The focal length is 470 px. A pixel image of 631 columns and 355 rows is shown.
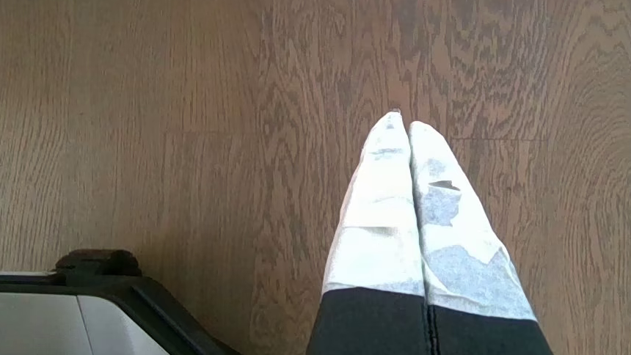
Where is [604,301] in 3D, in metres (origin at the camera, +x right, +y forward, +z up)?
(0.383, 0.594, -0.164)

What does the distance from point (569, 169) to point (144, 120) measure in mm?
573

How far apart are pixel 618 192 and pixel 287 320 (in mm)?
470

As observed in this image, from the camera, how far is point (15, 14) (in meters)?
0.681

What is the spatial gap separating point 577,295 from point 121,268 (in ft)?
1.888

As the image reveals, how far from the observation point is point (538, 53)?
59.7cm

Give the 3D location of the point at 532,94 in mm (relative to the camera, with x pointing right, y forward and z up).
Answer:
(289, 598, 111)

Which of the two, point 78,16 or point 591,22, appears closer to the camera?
point 591,22

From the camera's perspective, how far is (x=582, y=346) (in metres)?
0.595

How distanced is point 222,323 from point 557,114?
52.3 centimetres

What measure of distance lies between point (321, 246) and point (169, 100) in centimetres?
28.4

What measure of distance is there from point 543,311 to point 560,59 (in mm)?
335

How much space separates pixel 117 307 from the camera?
0.396 metres

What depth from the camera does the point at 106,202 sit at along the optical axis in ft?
2.180

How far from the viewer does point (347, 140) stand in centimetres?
62.7

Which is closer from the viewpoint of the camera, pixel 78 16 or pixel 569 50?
pixel 569 50

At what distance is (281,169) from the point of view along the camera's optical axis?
2.092ft

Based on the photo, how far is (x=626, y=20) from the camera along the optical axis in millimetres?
584

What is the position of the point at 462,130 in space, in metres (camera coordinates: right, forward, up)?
(0.196, 0.609, 0.062)

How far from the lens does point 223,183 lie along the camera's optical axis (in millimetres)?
646

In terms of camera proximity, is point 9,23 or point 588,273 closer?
point 588,273
